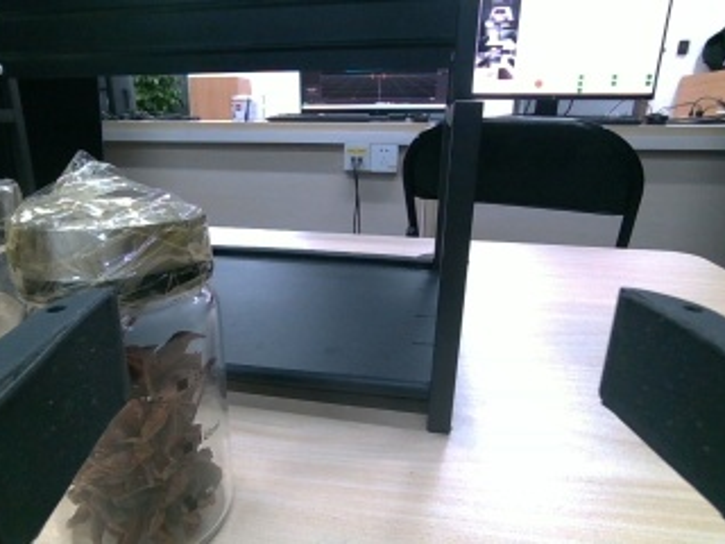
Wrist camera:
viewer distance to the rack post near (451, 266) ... 0.229 meters.
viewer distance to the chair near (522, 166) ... 1.067 meters.
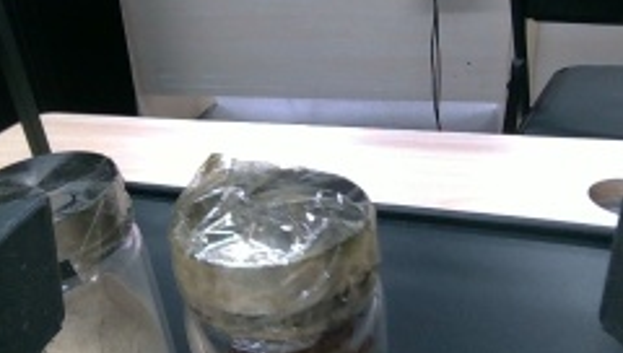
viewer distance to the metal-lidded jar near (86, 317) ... 0.214 meters.
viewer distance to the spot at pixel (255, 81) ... 1.857 meters.
